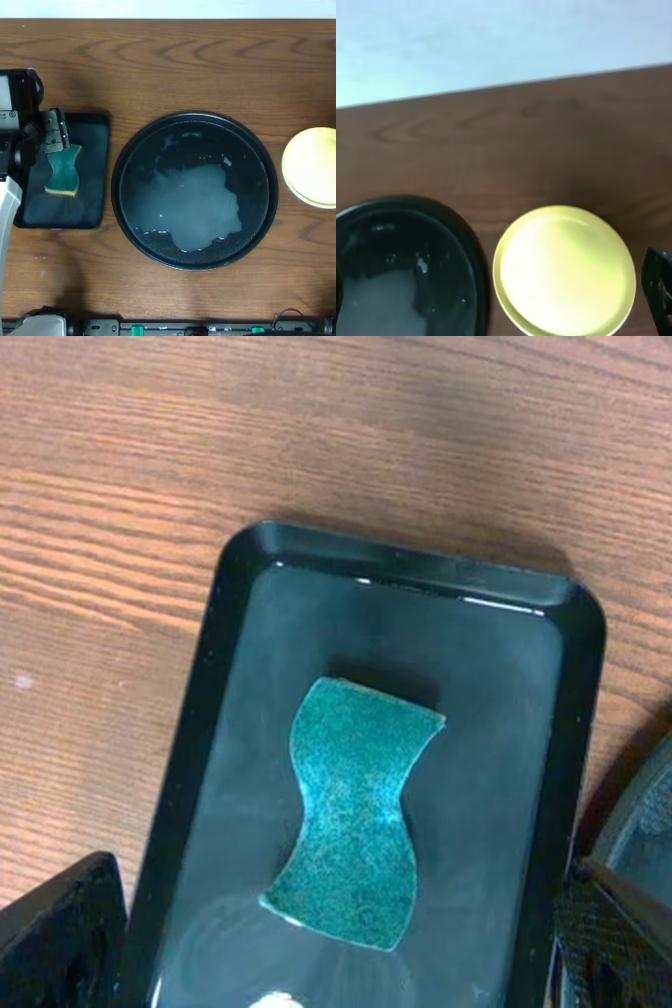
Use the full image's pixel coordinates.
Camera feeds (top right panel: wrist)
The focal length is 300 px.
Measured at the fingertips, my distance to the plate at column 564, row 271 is 0.366 m.
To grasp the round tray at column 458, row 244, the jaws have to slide left.
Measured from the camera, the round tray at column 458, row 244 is 0.477 m away.
